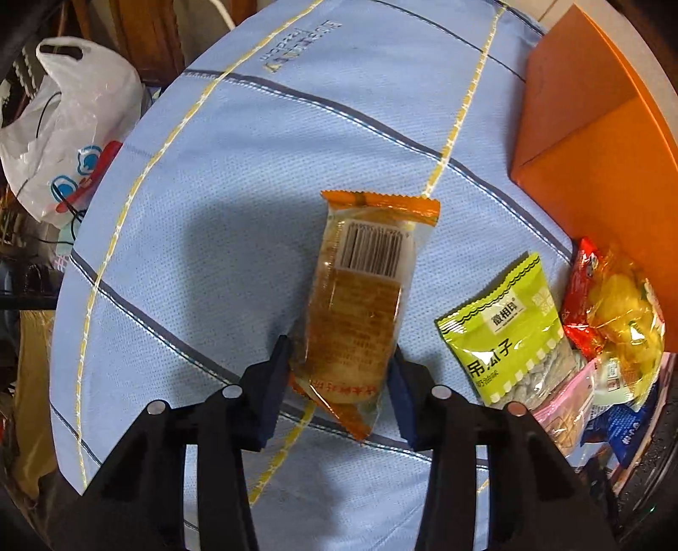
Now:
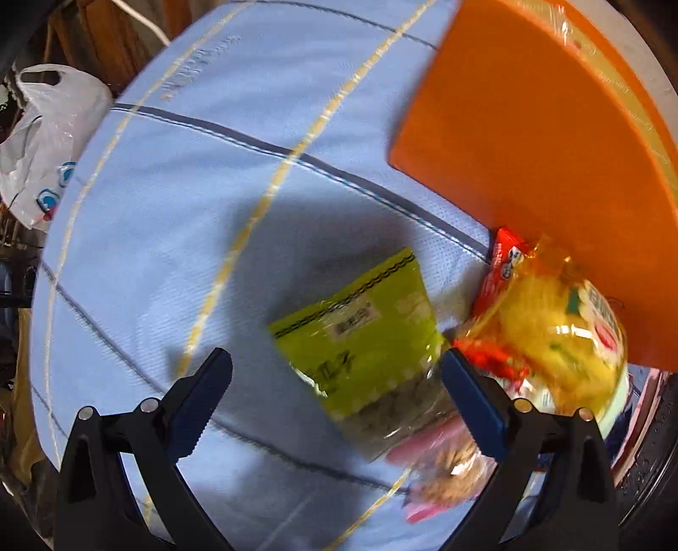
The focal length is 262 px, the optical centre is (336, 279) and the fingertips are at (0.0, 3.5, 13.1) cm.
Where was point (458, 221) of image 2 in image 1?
[555, 232]
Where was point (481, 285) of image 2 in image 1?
[568, 283]
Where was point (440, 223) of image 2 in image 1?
[545, 232]
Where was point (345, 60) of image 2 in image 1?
[450, 72]
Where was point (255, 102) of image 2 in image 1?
[377, 94]
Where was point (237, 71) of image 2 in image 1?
[345, 58]
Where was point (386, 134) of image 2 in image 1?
[503, 151]
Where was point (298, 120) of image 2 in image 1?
[431, 123]
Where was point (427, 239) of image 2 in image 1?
[538, 245]
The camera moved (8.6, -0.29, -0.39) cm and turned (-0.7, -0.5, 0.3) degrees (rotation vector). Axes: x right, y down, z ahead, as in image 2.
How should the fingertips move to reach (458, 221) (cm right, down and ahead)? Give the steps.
In image 1: (555, 232)
Lens distortion: too large to triangulate
Depth by eye ≈ 13.9 cm
Right of the camera ≈ 7.2 cm
Down from the camera ≈ -3.4 cm
From the fingertips = (right, down, depth) - fingertips = (7.2, -3.4, 13.9) - (0.0, 3.5, 13.1) = (7.2, -6.9, 0.8) cm
Would the fingertips close on that exact spot? no
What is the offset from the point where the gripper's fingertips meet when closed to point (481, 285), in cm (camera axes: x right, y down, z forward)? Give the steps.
In image 1: (568, 283)
Lens distortion: too large to triangulate
Depth by eye ≈ 13.9 cm
Right of the camera ≈ 8.6 cm
Down from the camera ≈ 0.4 cm
From the fingertips = (right, down, depth) - fingertips = (8.6, 0.4, 13.9) - (0.0, 3.5, 13.1) = (8.6, -3.1, 0.8) cm
Would the fingertips close on that exact spot? no
